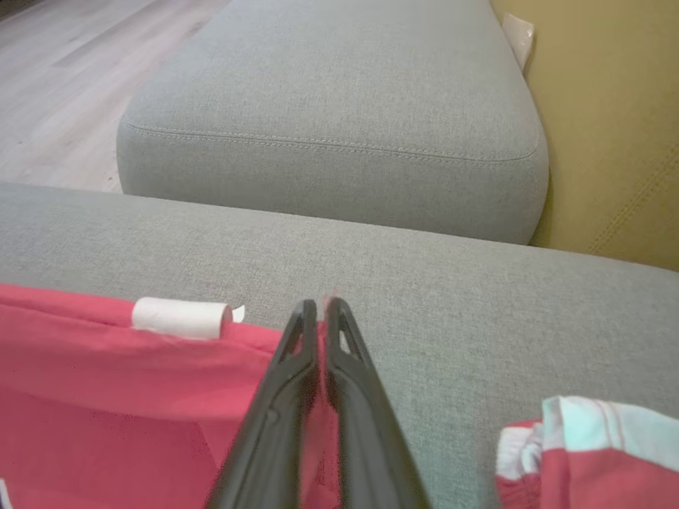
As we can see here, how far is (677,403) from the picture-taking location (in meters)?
0.18

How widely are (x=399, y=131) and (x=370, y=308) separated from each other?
266 millimetres

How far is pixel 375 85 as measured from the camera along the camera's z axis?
444 millimetres

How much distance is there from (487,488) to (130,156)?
1.631ft

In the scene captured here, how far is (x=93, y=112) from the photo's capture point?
1.11 metres

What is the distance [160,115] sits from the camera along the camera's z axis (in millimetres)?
425

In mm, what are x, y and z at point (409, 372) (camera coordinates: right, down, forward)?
(36, 61, 177)

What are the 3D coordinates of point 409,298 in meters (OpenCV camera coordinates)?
(0.043, 0.028, 0.217)

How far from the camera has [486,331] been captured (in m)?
0.20

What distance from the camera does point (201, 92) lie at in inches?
17.21

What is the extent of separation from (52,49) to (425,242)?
202.5cm

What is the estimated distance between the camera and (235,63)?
47.1 centimetres

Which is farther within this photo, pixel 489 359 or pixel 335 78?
pixel 335 78

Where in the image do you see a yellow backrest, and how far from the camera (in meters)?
[663, 127], 0.313 meters

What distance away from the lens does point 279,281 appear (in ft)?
0.71

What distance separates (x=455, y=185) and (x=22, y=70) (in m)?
1.82

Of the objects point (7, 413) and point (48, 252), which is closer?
point (7, 413)

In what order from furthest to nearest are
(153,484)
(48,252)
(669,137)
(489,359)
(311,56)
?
1. (311,56)
2. (669,137)
3. (48,252)
4. (489,359)
5. (153,484)

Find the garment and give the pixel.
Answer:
[42, 368]

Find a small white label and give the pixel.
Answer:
[179, 319]
